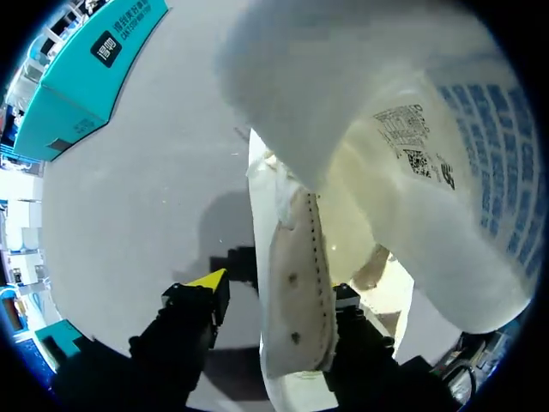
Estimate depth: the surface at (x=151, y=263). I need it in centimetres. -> 14.9cm
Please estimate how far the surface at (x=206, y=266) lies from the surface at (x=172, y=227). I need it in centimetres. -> 4.7cm
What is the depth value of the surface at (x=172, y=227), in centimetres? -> 15.0cm
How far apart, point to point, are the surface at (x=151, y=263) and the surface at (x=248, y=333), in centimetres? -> 11.8cm
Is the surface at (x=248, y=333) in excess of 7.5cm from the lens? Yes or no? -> yes
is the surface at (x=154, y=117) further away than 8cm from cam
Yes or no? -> yes
